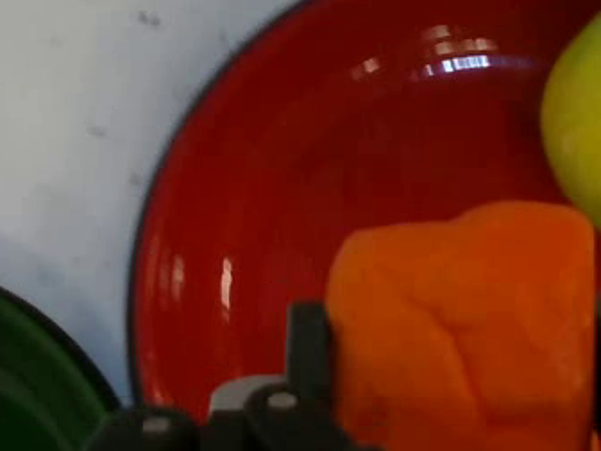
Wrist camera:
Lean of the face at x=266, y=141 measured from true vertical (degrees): 51
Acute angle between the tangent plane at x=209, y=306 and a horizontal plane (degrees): 41
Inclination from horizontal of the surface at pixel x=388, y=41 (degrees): 46
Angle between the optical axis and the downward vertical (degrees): 16
